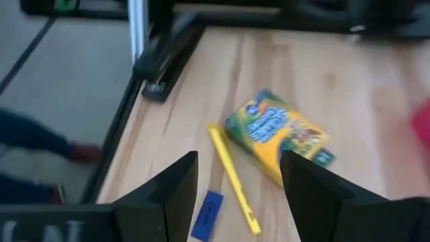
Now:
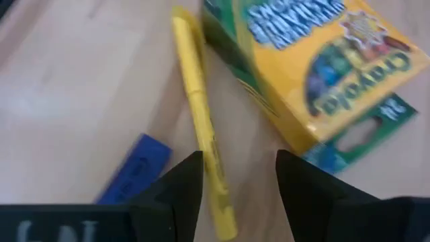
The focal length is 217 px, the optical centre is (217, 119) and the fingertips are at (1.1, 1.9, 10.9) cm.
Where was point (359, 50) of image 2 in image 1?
[297, 138]
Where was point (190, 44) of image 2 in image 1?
[221, 141]
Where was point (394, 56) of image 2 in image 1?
[314, 138]
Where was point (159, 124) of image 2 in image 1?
[214, 184]
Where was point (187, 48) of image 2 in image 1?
[220, 143]
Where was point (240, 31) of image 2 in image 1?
[245, 136]
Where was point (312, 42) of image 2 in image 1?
[278, 137]
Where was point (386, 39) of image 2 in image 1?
[310, 130]
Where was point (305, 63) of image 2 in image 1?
[276, 147]
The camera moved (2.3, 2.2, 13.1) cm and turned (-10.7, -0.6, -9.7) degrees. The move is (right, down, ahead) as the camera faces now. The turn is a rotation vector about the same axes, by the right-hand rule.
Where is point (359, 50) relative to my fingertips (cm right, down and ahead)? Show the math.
Match in image 1: (297, 138)
Lens distortion: small
With the camera's turn undone = (297, 138) rotated by (10.7, 0.6, 9.7) degrees = (298, 111)
Shift in x = 298 - 359 = -61 px
Pixels from centre = 298 - 217 = 81 px
Depth = (focal length * move right - pixels from centre * move ahead) / shift = (217 * 2.3 - 81 * 13.1) / (-61) = (499.1 - 1061.1) / (-61) = -562 / (-61) = 9.2 cm
Right of the camera = (x - centre x) * depth / focal length = (359 - 217) * 9.2 / 217 = 6.0 cm
Down from the camera = (y - centre y) * depth / focal length = (50 - 119) * 9.2 / 217 = -2.9 cm
Offset = (right, down, depth) - fingertips = (6.0, -2.9, 9.2) - (1.1, 1.9, 10.9) = (4.9, -4.8, -1.7) cm
Would the fingertips close on that exact spot? no
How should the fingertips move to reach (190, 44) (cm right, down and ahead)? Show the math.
Match in image 1: (221, 141)
Lens distortion: small
With the camera's turn undone = (221, 141) rotated by (10.7, 0.6, 9.7) degrees = (223, 101)
Shift in y = 101 - 44 = 57 px
Pixels from centre = 101 - 119 = -18 px
Depth = (focal length * move down - pixels from centre * move ahead) / shift = (217 * 2.2 - (-18) * 13.1) / 57 = (477.4 - (-235.8)) / 57 = 713.2 / 57 = 12.5 cm
Right of the camera = (x - centre x) * depth / focal length = (190 - 217) * 12.5 / 217 = -1.6 cm
Down from the camera = (y - centre y) * depth / focal length = (44 - 119) * 12.5 / 217 = -4.3 cm
Offset = (right, down, depth) - fingertips = (-1.6, -4.3, 12.5) - (1.1, 1.9, 10.9) = (-2.7, -6.2, 1.6) cm
Would the fingertips close on that exact spot? no
